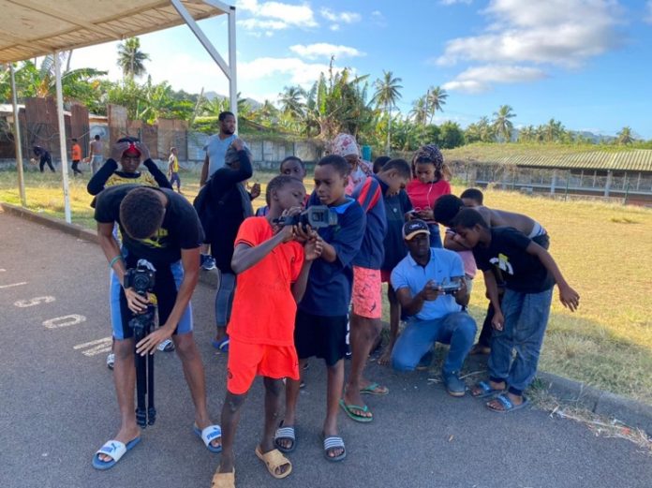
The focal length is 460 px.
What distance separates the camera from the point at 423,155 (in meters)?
4.11

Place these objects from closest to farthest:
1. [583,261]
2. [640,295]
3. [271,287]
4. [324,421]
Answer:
[271,287] < [324,421] < [640,295] < [583,261]

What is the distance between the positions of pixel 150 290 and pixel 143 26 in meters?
5.62

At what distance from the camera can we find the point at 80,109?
21.7 m

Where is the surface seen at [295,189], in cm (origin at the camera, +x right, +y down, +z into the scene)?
(-16, -29, 240)

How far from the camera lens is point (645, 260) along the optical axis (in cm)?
925

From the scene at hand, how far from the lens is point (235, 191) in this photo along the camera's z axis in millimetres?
3947

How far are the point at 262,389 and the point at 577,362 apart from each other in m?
2.66

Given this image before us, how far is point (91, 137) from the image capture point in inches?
850

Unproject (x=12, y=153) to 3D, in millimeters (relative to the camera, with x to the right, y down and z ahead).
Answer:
(-14385, -4171, 21016)

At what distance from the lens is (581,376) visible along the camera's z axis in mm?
3631

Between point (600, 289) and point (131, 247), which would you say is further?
point (600, 289)

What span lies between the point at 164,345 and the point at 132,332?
134cm

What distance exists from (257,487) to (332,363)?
0.75 meters

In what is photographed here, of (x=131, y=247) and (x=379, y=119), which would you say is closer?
(x=131, y=247)

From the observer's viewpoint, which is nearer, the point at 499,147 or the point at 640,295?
the point at 640,295

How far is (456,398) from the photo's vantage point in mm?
3352

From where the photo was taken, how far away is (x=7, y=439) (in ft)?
8.89

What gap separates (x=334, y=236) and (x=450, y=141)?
5645 centimetres

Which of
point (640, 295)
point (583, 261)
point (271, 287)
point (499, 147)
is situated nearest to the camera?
point (271, 287)

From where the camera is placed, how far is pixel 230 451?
7.79ft

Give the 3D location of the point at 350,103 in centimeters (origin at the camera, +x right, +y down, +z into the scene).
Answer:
(178, -1005, 3275)

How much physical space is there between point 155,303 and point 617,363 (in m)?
3.76
